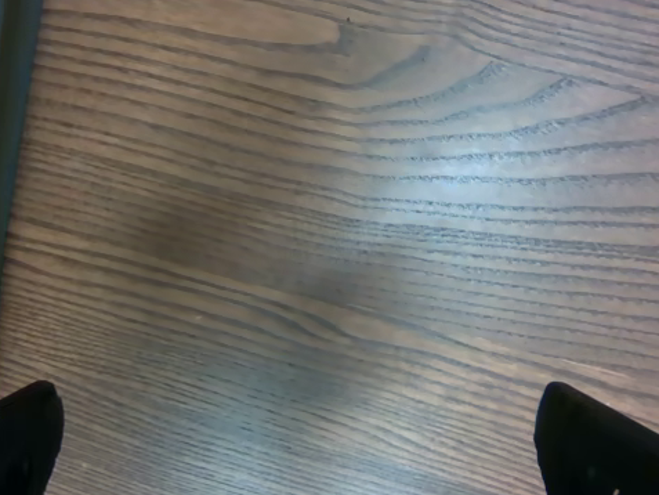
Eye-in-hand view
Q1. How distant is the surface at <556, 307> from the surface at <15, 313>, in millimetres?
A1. 261 mm.

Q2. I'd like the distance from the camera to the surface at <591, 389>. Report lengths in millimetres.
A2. 216 mm.

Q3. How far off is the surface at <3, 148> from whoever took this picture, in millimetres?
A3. 190 mm.

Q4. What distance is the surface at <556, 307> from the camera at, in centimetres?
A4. 21.1 cm.

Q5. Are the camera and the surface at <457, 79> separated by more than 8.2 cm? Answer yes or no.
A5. Yes.

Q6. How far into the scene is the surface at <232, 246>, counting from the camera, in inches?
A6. 8.2 in.

